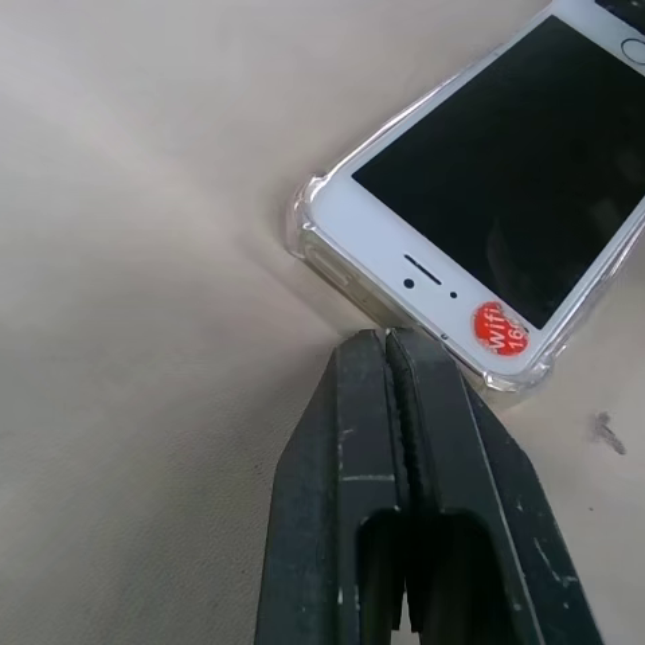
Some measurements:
**Sweeping your eyes across this photo in one direction, from which side, left or right, should you start so that the phone is seen before the round home button at (640, 53)?**
Left

**If this photo were mirrored left-to-right, would the phone then appear to the right of the round home button at (640, 53)?**
Yes

**Rejecting the object shown lower in the frame, which of the round home button at (640, 53) or the phone would be chosen?**
The round home button

**Trimming the image upward from its lower edge, which of the phone or the round home button at (640, 53) is the last to be trimmed off?**
The round home button

